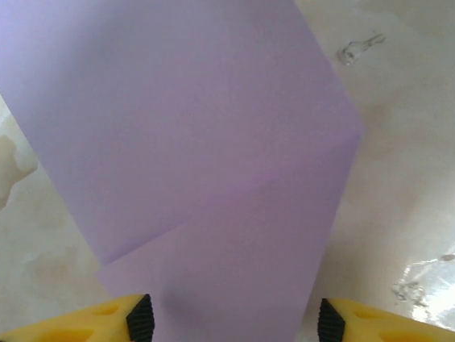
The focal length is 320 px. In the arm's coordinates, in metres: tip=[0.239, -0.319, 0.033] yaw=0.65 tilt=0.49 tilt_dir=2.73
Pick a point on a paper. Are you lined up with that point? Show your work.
Paper: pixel (223, 202)
Going straight down, the gripper lands at: (249, 292)
Gap right in the picture ≈ -0.009 m
Gap up in the picture ≈ 0.032 m
Picture right, in the arm's axes = (cos(yaw), sin(yaw)) = (cos(0.65), sin(0.65)) = (0.796, 0.605)
Picture up, in the arm's axes = (-sin(yaw), cos(yaw)) = (-0.605, 0.796)
Move = gap right × picture right + gap up × picture up = -0.009 × (0.796, 0.605) + 0.032 × (-0.605, 0.796) = (-0.027, 0.020) m
Goal = tip + move = (0.239, -0.319) + (-0.027, 0.020) = (0.212, -0.299) m
Distance to move = √((-0.027)² + 0.020²) = 0.034 m
Lined up (within 0.02 m)? 0.034 ≥ 0.02, so no
